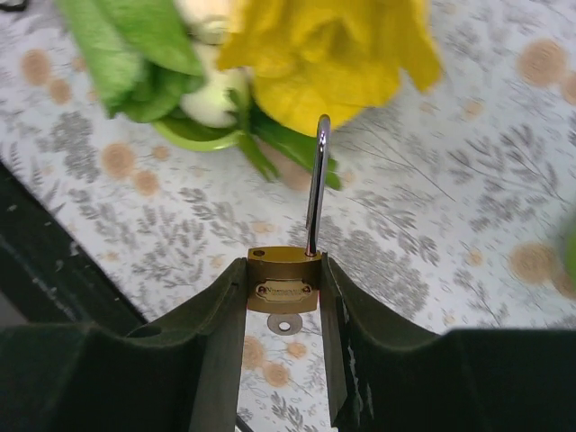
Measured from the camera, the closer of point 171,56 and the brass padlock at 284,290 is the brass padlock at 284,290.
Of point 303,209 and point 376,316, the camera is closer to point 376,316.
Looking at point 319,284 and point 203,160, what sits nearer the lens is point 319,284.
